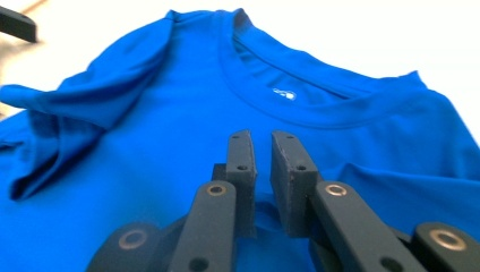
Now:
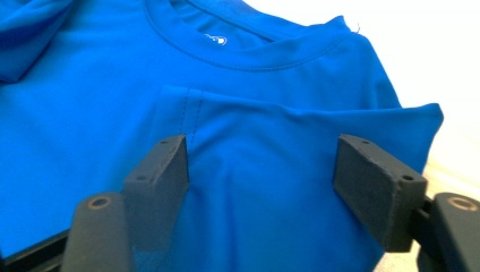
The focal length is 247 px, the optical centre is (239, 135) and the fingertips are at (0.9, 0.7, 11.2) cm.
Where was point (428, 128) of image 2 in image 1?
out of view
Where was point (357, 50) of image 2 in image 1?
[435, 109]
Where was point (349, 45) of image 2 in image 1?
[426, 104]
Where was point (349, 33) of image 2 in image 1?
[425, 90]
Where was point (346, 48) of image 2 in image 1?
[423, 107]
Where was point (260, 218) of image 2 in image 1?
out of view
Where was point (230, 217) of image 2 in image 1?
out of view
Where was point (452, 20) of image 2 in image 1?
out of view
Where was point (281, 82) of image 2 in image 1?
[351, 140]
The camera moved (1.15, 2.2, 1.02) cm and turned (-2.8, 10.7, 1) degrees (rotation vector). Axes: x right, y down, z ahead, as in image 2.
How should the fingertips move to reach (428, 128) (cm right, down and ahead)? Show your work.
Match in image 1: out of view, so can't triangulate
Depth ≈ 9.2 cm
Right of the camera = (x - centre x) · depth / focal length = (428 - 239) · 9.2 / 247 = 7.0 cm
Down from the camera = (y - centre y) · depth / focal length = (128 - 135) · 9.2 / 247 = -0.3 cm
From the fingertips = (right, down, depth) - fingertips = (7.0, -0.3, 9.2) - (0.9, 0.7, 11.2) = (6.1, -1.0, -2.0) cm
Would the fingertips close on that exact spot? no
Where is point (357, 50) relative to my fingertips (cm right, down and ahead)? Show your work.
Match in image 1: (435, 109)
Lens distortion: small
Corrected for the turn = (435, 109) rotated by (2.8, -10.7, -1) degrees = (369, 98)
Parallax in y = 98 - 50 = 48 px
Pixels from centre = 98 - 135 = -37 px
Depth = (focal length · move down - pixels from centre · move ahead) / parallax = (247 · 2.2 - (-37) · 1.02) / 48 = (543.4 - (-37.74)) / 48 = 581.14 / 48 = 12.1 cm
Right of the camera = (x - centre x) · depth / focal length = (357 - 239) · 12.1 / 247 = 5.8 cm
Down from the camera = (y - centre y) · depth / focal length = (50 - 135) · 12.1 / 247 = -4.2 cm
From the fingertips = (right, down, depth) - fingertips = (5.8, -4.2, 12.1) - (0.9, 0.7, 11.2) = (4.9, -4.9, 0.9) cm
Would the fingertips close on that exact spot? no
